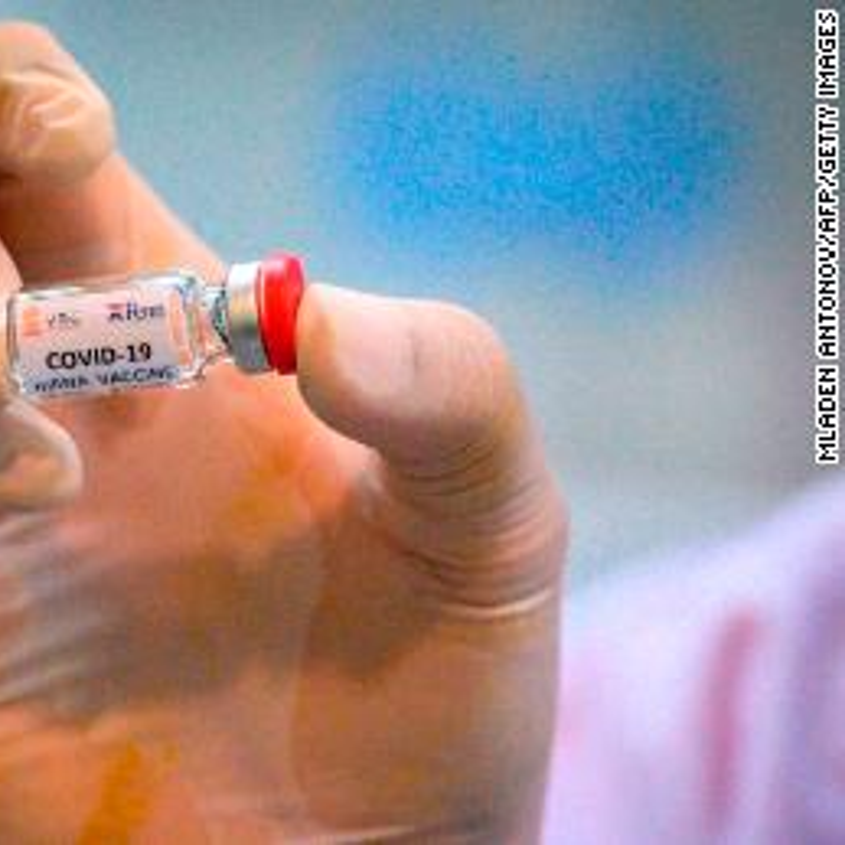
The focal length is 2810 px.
For the vial label located at (102,337), the width is 1.3 cm.
The true width of the vaccine vial located at (154,327) is 1.4 cm.
Physically, the vaccine vial located at (154,327) is about 3.6 cm in length.
The real-world distance between the vaccine vial located at (154,327) and the vial label located at (102,337) is approximately 0.7 cm.
Taking its longest dimension, the red rubber cap on vial located at (278,308) measures about 1.5 cm.
